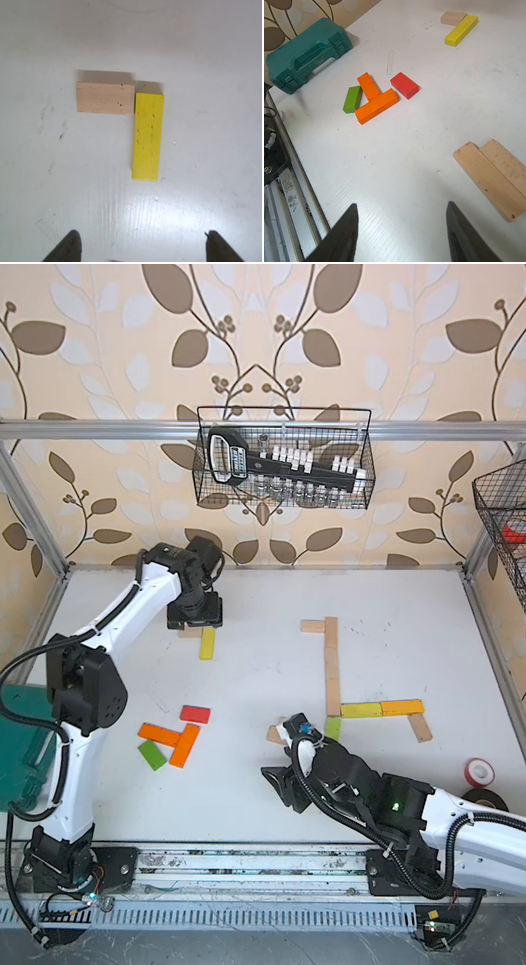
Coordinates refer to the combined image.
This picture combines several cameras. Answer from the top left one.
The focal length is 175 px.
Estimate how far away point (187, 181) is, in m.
0.208
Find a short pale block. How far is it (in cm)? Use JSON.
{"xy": [105, 98], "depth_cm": 17.7}
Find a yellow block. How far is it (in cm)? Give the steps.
Pixel: (147, 136)
Endpoints: (143, 180), (150, 93)
Size in the image = sqrt((150 - 143)**2 + (180 - 93)**2) = 87 px
True size ~ 8.8 cm
Depth = focal length * true size / size in the image = 175 * 8.8 / 87 = 17.7 cm
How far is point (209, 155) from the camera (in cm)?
20.0
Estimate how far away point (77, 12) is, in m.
0.173
